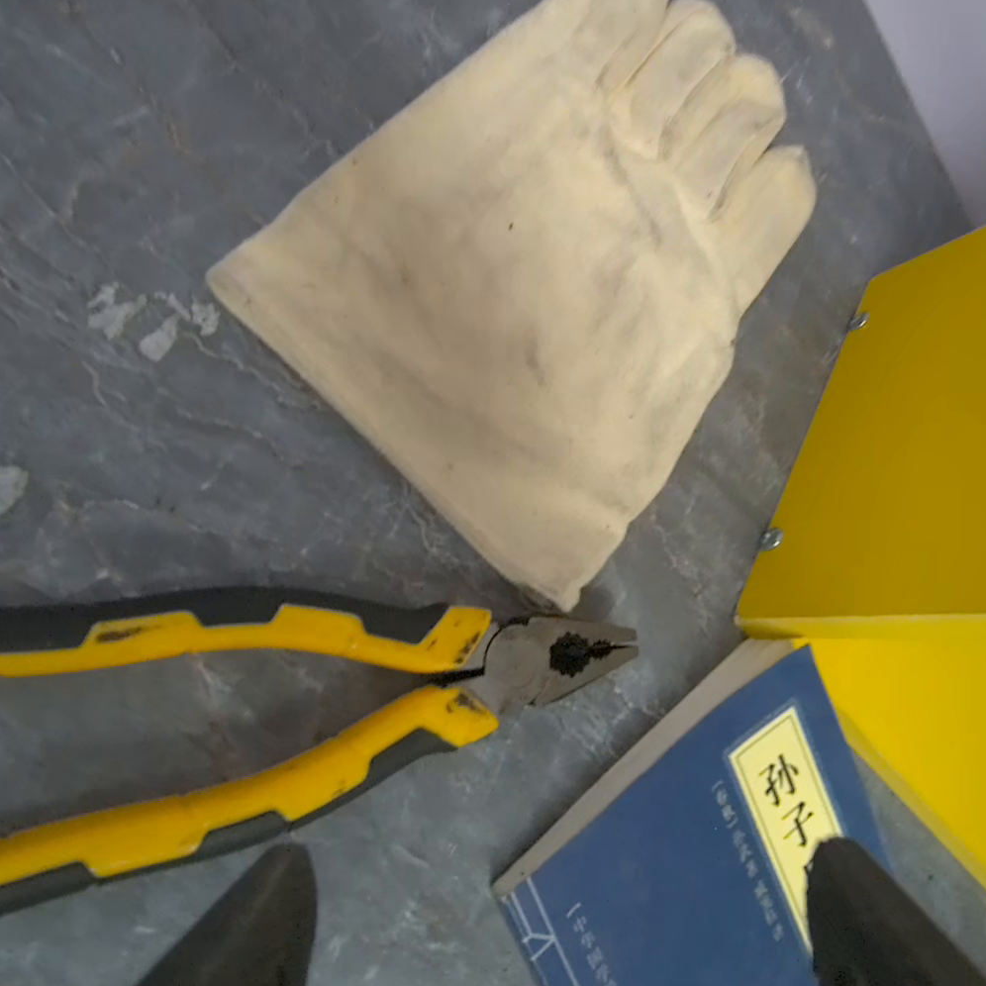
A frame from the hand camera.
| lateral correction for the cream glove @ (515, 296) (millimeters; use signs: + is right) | -8 |
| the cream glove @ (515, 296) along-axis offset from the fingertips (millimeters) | 158 |
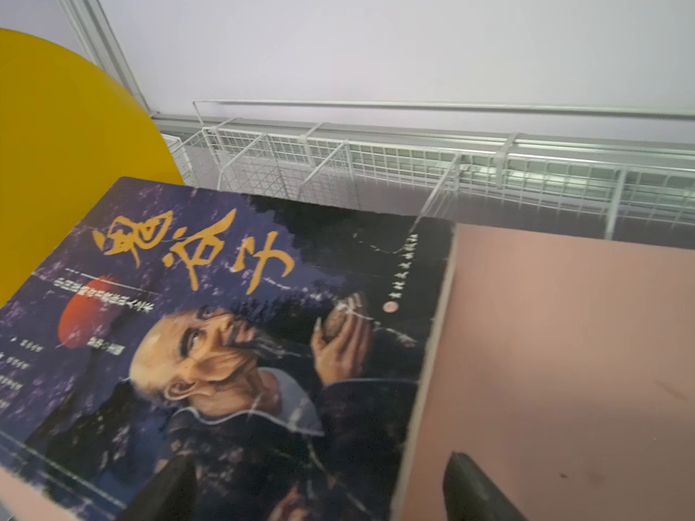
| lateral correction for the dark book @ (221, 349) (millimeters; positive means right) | -33 |
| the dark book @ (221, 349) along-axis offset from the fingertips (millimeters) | 44 |
